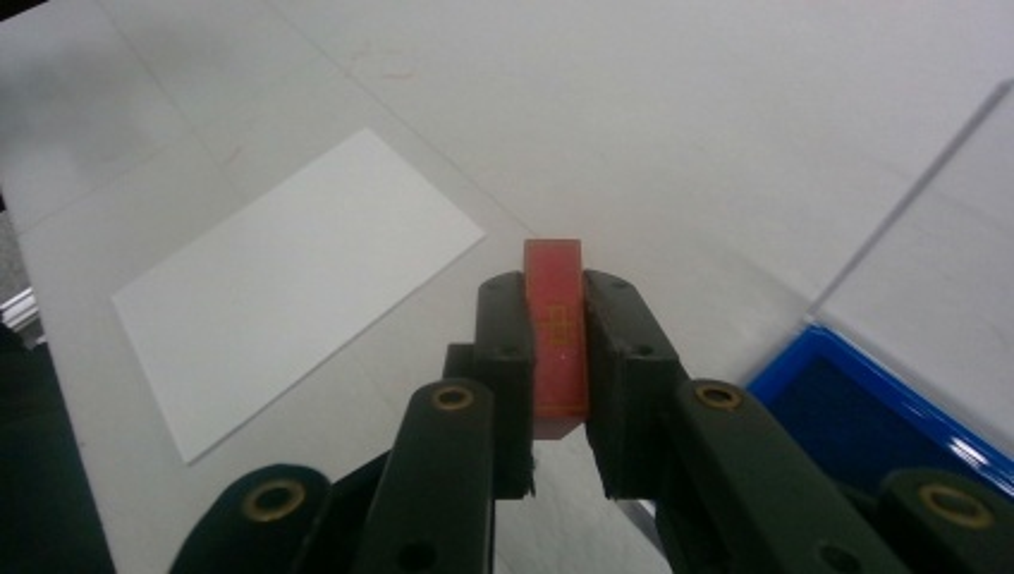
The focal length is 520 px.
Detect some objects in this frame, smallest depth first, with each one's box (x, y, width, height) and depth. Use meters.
1. blue plastic tray: [749, 325, 265, 175]; 0.157 m
2. white paper sheet: [112, 132, 371, 330]; 0.229 m

